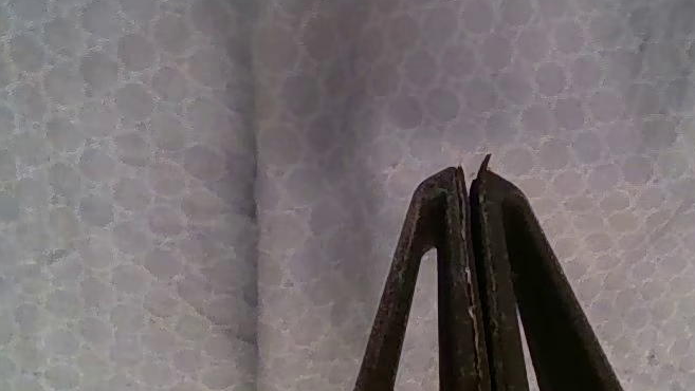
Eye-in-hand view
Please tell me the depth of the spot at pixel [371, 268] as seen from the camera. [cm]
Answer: Its depth is about 14.1 centimeters.
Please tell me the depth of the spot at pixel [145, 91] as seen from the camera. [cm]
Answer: Somewhere near 13.2 centimeters.
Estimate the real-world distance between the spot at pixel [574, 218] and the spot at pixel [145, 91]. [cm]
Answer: Somewhere around 9.0 centimeters.
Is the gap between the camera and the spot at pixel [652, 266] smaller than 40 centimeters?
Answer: Yes.
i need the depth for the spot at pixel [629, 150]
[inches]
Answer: The camera is 5.5 inches from the spot at pixel [629, 150].
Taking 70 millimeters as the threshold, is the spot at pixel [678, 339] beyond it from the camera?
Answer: Yes.
